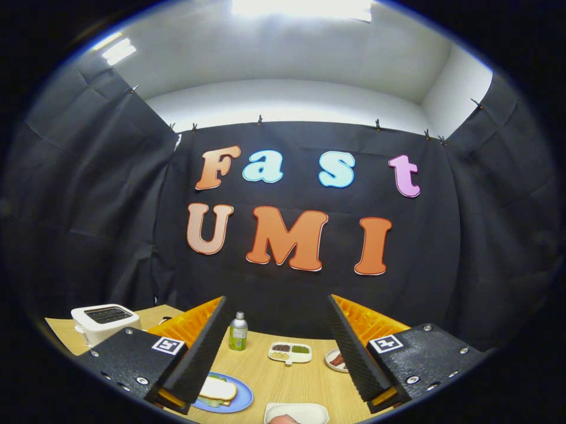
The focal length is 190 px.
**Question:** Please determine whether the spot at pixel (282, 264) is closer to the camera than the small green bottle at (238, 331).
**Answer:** no

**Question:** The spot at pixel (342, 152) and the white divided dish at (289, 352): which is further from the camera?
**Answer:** the spot at pixel (342, 152)

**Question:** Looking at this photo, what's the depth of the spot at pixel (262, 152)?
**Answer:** 113.0 cm

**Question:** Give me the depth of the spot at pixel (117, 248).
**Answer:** 79.4 cm

